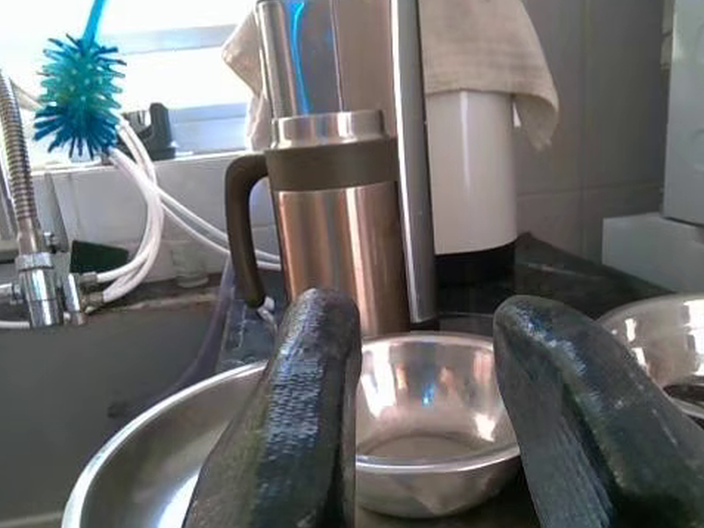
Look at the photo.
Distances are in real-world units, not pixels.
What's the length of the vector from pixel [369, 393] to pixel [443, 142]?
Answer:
28.6 centimeters
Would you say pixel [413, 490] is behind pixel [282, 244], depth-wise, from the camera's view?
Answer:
no
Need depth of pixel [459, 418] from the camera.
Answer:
27.1 centimeters
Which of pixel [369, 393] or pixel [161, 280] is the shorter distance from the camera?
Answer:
pixel [369, 393]
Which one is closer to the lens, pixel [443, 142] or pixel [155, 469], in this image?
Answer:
pixel [155, 469]
